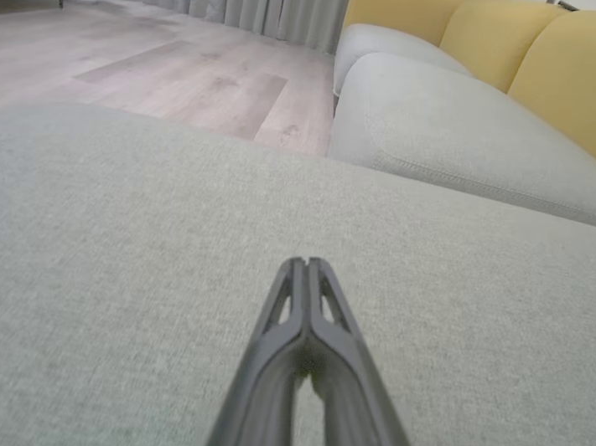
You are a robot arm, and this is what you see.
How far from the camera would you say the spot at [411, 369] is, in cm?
19.7 cm
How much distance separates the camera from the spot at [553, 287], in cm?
28.5 cm
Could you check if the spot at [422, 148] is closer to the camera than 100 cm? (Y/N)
Y
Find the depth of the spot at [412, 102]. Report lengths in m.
0.827 m
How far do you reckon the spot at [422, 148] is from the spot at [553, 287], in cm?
38.5 cm
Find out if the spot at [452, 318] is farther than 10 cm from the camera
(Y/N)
Y
